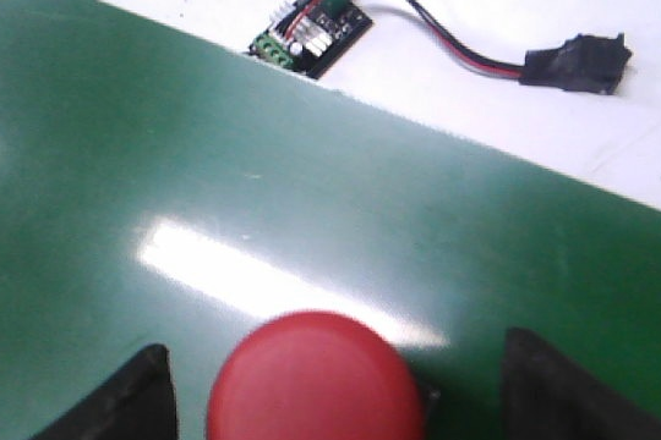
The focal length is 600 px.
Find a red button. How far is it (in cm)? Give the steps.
Pixel: (315, 410)
Edge pixels: (207, 419), (422, 419)
Apparent size = 422 − 207 = 215 px
True size ≈ 3.7 cm
Depth = focal length × true size / apparent size = 600 × 3.7 / 215 = 10.3 cm
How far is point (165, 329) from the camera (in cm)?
18.5
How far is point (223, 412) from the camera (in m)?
0.102
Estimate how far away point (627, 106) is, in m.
0.254
